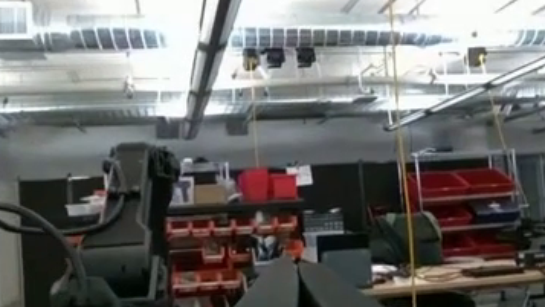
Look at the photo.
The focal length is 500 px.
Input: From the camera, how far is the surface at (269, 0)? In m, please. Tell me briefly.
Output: Roughly 3.81 metres from the viewpoint.
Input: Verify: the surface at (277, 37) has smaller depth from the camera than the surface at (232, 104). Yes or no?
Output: Yes
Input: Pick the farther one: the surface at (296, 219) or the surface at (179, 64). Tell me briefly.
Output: The surface at (179, 64) sits farther back.
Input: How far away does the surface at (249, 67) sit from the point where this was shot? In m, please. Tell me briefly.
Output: 4.34 metres from the camera.
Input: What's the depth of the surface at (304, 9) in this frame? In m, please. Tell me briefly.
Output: Roughly 3.99 metres.
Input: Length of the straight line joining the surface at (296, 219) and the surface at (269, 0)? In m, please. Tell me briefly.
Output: About 2.05 metres apart.
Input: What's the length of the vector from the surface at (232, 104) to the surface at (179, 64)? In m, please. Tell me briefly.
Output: Approximately 0.65 metres.
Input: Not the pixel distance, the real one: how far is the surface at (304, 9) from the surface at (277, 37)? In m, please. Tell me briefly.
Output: Looks like 0.31 metres.
